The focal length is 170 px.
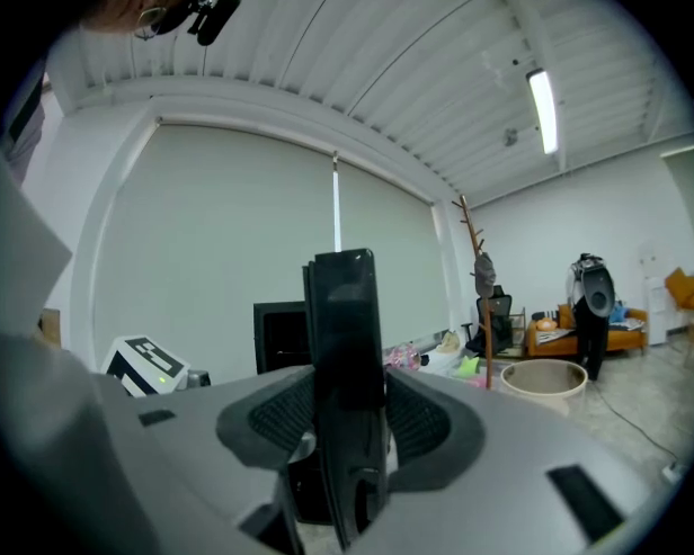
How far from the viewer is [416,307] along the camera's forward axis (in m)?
1.819

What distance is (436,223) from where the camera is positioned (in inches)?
94.38

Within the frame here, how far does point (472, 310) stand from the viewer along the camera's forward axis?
218.6cm

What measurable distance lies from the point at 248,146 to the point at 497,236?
3758 millimetres

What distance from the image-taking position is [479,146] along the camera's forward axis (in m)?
1.561

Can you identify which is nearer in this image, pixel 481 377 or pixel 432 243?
pixel 481 377

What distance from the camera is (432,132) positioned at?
1.509 meters

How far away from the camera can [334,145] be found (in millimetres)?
1445

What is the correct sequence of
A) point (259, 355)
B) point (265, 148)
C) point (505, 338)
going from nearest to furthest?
point (259, 355), point (265, 148), point (505, 338)

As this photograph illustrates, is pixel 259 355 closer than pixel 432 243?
Yes

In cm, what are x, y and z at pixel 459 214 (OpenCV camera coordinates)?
(194.6, -111.7, 254.7)

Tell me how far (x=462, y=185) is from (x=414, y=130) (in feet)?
4.964

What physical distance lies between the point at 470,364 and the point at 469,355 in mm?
340

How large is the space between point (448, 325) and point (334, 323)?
2.624 m

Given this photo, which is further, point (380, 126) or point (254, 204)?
point (380, 126)

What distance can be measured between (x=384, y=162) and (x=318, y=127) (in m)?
0.845

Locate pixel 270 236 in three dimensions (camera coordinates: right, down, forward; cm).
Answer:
(-53.6, -28.7, 113.3)

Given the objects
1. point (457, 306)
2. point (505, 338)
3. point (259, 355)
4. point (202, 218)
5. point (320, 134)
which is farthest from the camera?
point (457, 306)

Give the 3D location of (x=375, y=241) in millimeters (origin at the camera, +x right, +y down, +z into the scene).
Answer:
(283, -358, 1648)

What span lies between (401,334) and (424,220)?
1.642 metres

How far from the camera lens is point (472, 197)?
8.617 feet

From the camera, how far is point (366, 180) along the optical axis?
1.749 m

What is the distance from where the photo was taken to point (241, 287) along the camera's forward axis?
986 mm
